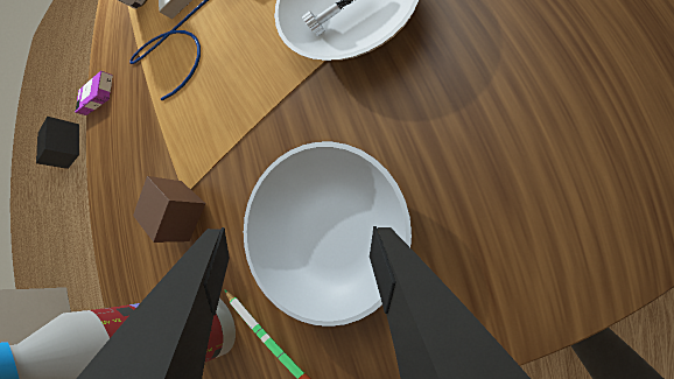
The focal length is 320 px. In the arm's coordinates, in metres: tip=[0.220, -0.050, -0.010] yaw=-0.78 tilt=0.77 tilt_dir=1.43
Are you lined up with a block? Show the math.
Block: at (168, 210)
Spot straight below the gripper: (369, 233)
Error right in the picture: about -0.148 m
Error up in the picture: about 0.015 m
Picture right, in the arm's axes = (cos(yaw), sin(yaw)) = (cos(-0.78), sin(-0.78)) = (0.711, -0.703)
Picture up, in the arm's axes = (-sin(yaw), cos(yaw)) = (0.703, 0.711)
Move = error right * picture right + error up * picture up = -0.148 * (0.711, -0.703) + 0.015 * (0.703, 0.711) = (-0.095, 0.115) m
Goal = tip + move = (0.220, -0.050) + (-0.095, 0.115) = (0.125, 0.065) m
Distance to move = sqrt((-0.095)^2 + 0.115^2) = 0.149 m
Lined up (within 0.02 m)? 0.149 >= 0.02, so no
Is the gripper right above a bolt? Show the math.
Bolt: at (332, 9)
Spot straight below the gripper: (369, 233)
Error right in the picture: about -0.013 m
Error up in the picture: about 0.152 m
Picture right, in the arm's axes = (cos(yaw), sin(yaw)) = (cos(-0.78), sin(-0.78)) = (0.711, -0.703)
Picture up, in the arm's axes = (-sin(yaw), cos(yaw)) = (0.703, 0.711)
Move = error right * picture right + error up * picture up = -0.013 * (0.711, -0.703) + 0.152 * (0.703, 0.711) = (0.098, 0.117) m
Goal = tip + move = (0.220, -0.050) + (0.098, 0.117) = (0.318, 0.067) m
Distance to move = sqrt(0.098^2 + 0.117^2) = 0.153 m
Lined up (within 0.02 m)? 0.153 >= 0.02, so no
